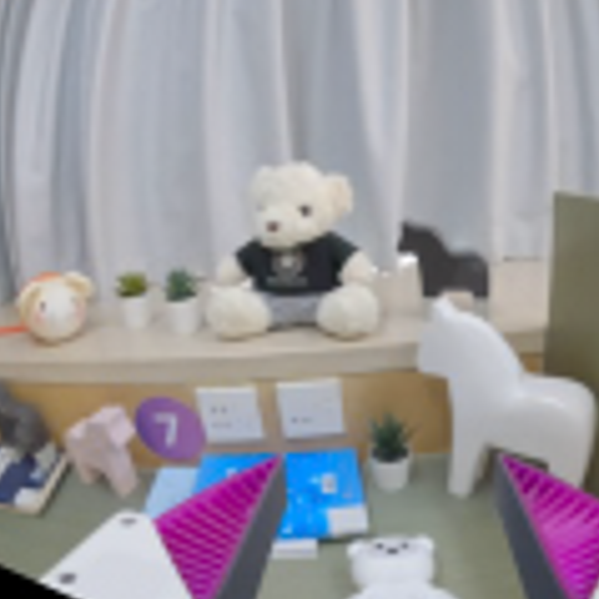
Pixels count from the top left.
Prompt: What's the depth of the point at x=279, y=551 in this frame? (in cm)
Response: Estimated at 46.4 cm.

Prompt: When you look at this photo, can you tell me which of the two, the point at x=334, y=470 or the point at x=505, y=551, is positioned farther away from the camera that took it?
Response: Probably the point at x=334, y=470.

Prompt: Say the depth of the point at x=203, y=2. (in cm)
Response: 82.8 cm or so.

